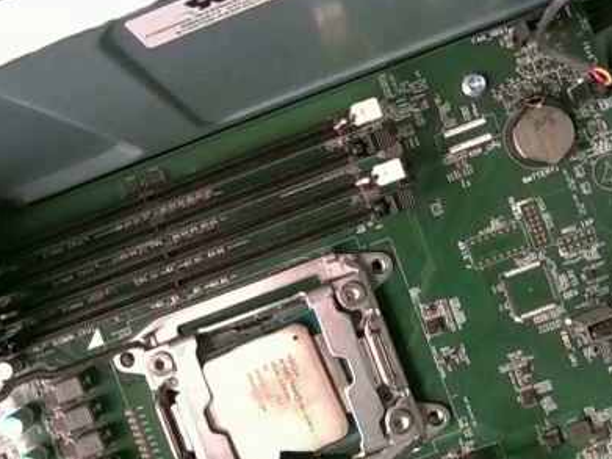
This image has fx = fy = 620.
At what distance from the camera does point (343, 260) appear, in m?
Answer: Depth: 0.213 meters.
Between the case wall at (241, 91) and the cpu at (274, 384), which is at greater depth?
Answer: Looks like the cpu.
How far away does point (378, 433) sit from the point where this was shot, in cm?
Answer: That's 21.0 centimeters.
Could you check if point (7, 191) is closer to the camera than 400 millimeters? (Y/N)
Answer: Y
